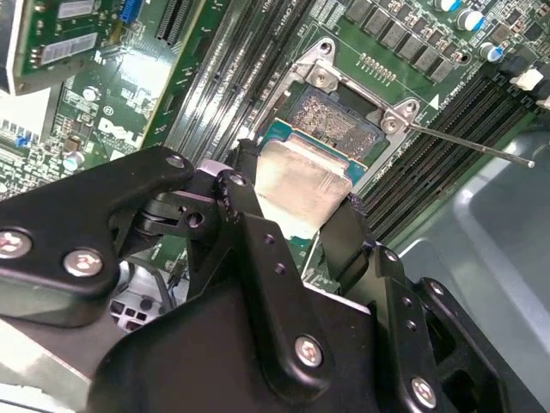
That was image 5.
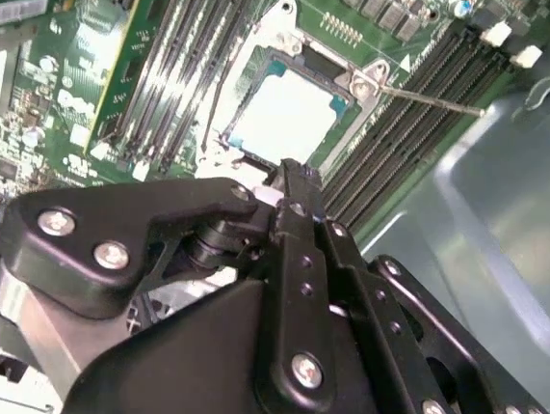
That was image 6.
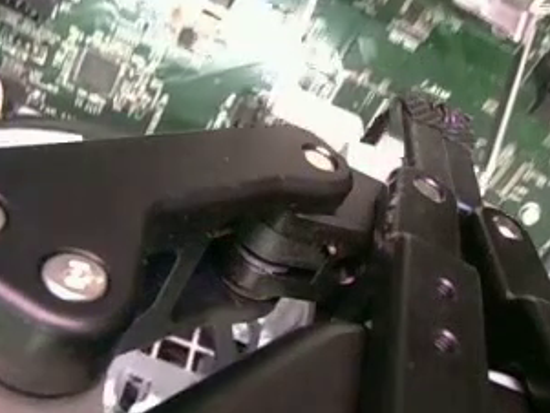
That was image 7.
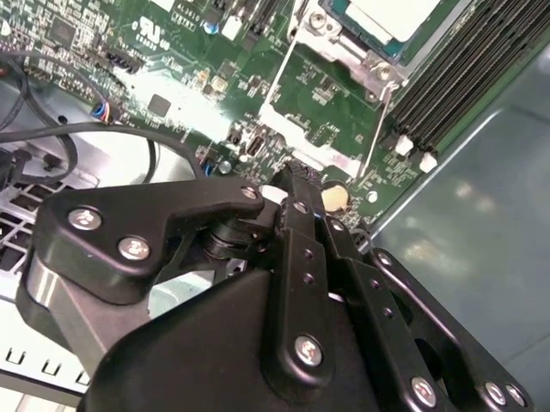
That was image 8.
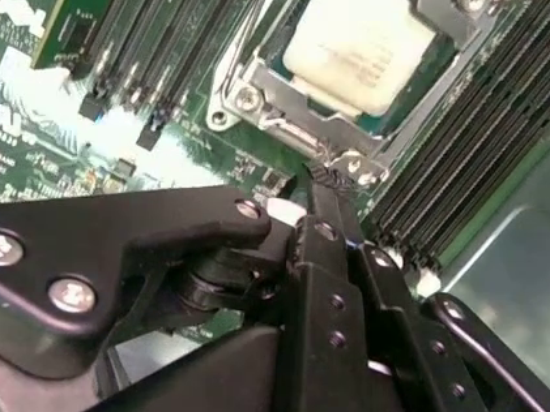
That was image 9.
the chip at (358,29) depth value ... 175 millimeters
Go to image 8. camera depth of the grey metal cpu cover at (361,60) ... 182 millimeters
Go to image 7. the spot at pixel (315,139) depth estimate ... 118 millimeters
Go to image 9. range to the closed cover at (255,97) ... 184 millimeters
